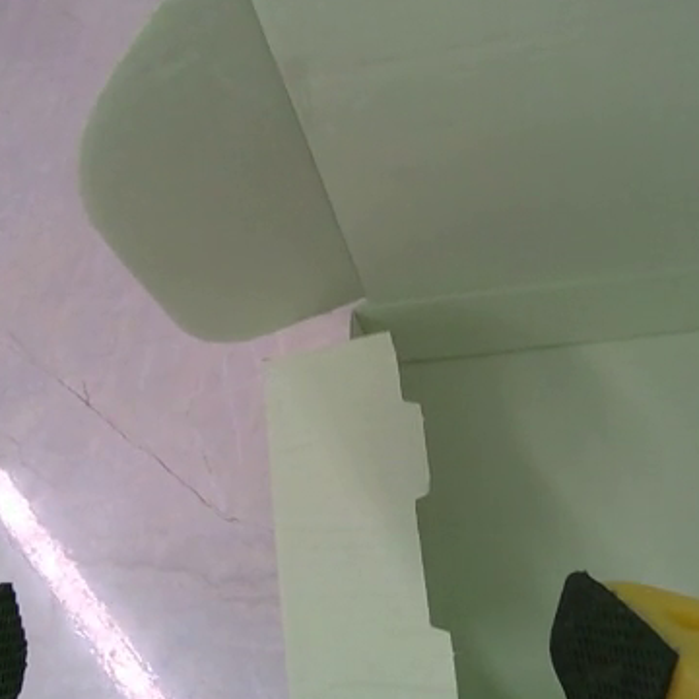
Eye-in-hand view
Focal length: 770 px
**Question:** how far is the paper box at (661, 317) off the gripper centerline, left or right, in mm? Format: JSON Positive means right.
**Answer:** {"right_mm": 91}

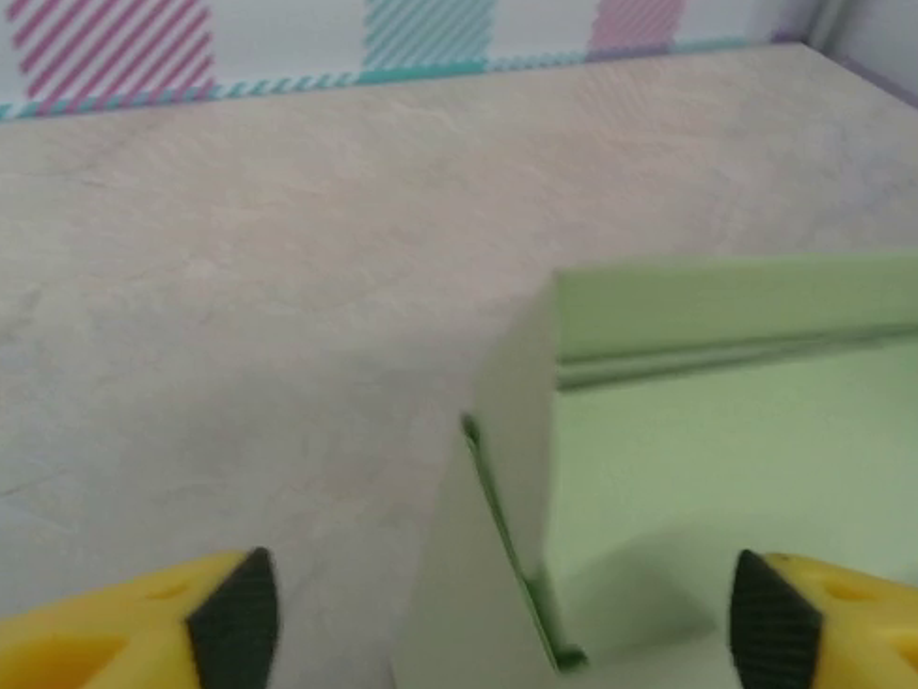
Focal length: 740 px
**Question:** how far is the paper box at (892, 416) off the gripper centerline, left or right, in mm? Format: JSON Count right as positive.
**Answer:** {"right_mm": 66}

